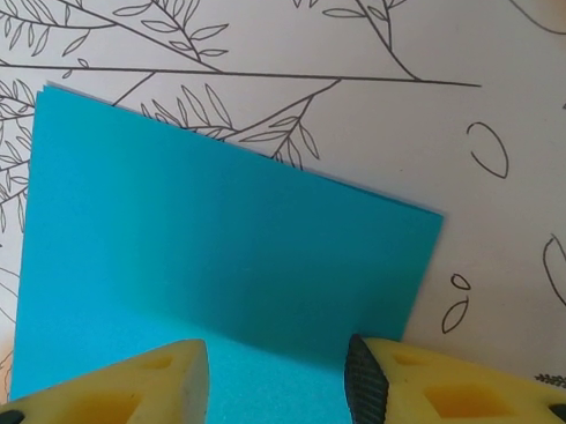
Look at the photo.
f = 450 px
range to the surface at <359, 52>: 81 mm
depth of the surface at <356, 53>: 81 mm
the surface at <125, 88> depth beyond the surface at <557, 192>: 21 mm
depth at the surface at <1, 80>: 108 mm
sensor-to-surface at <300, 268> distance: 94 mm
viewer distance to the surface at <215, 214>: 98 mm
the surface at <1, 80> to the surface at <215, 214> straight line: 65 mm
